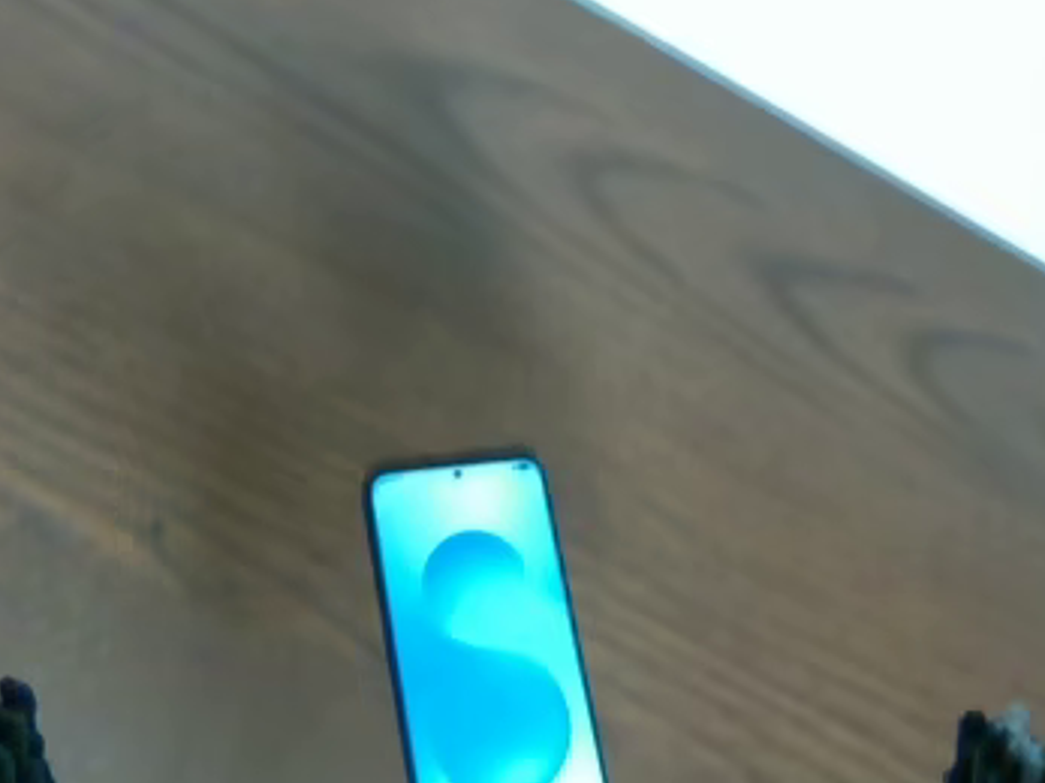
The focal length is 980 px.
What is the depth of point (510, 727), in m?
0.364
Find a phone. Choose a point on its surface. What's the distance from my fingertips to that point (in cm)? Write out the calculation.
Where the fingertips would meet: pixel (498, 780), depth ~ 9.5 cm
Phone: pixel (477, 600), depth ~ 37.4 cm
Forward = object depth - fingertip depth = 37.4 - 9.5 = 27.9 cm
Right of the fingertips ~ -1.1 cm
Down from the fingertips ~ 3.0 cm
Total distance = sqrt(forward**2 + right**2 + down**2) = sqrt(27.9**2 + (-1.1)**2 + 3.0**2) = 28.1 cm
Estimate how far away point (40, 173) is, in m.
0.370
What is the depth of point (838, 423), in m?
0.479
